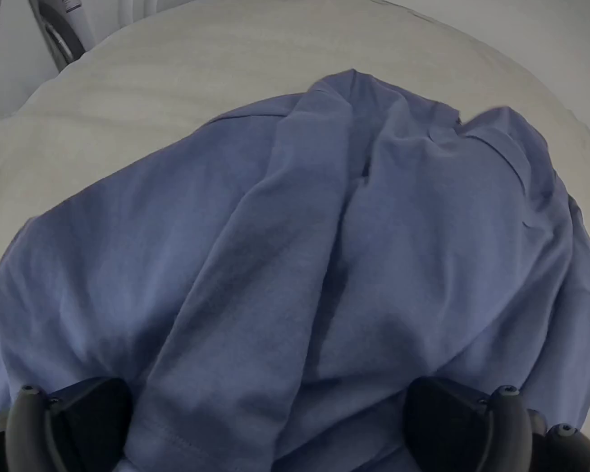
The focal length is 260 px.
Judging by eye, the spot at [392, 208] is 111 millimeters from the camera.
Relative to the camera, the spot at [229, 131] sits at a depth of 124 millimeters.
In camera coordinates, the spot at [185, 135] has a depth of 142 millimeters.
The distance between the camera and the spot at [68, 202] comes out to 102 millimeters.
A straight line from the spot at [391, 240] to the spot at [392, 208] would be 16 millimeters long.
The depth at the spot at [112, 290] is 87 millimeters.
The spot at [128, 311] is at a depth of 84 millimeters.
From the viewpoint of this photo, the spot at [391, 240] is 104 millimeters away.
